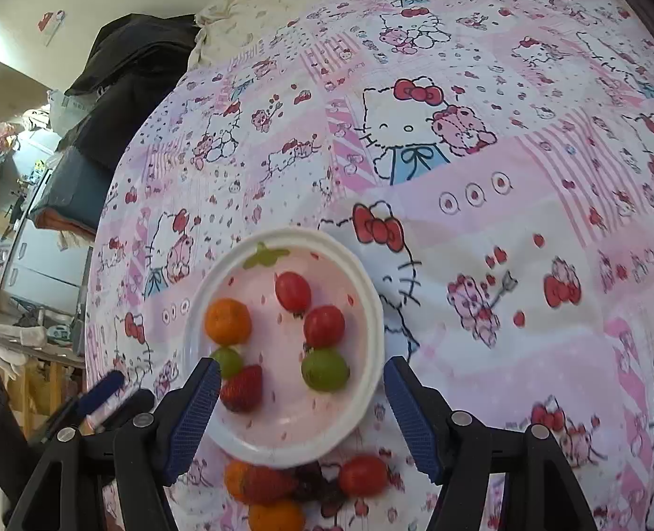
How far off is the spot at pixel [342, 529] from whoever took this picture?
About 142 mm
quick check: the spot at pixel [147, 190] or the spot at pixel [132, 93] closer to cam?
The spot at pixel [147, 190]
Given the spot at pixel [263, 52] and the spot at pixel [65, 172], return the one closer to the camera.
The spot at pixel [65, 172]
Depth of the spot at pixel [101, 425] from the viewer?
About 123 mm
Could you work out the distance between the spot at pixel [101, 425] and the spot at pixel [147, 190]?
About 393 mm
